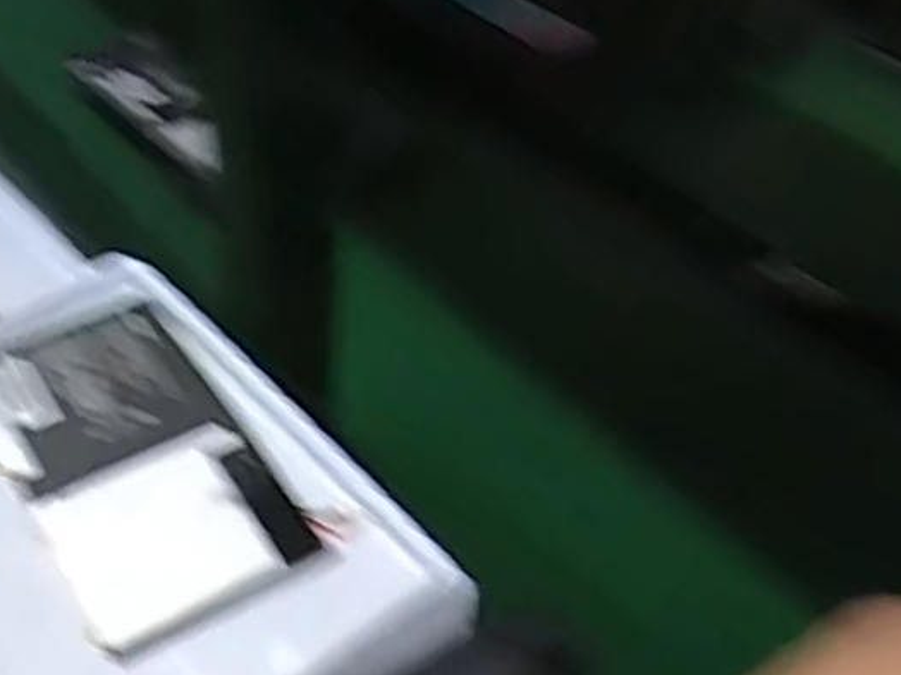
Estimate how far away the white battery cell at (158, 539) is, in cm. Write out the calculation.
Edges: (45, 539), (243, 446)
Actual size ~ 8.5 cm
Size in the image = sqrt((243 - 45)**2 + (539 - 446)**2) = 219 px
Focal length ~ 1140 px
Distance from the camera = focal length * actual size / size in the image = 1140 * 8.5 / 219 = 44.2 cm
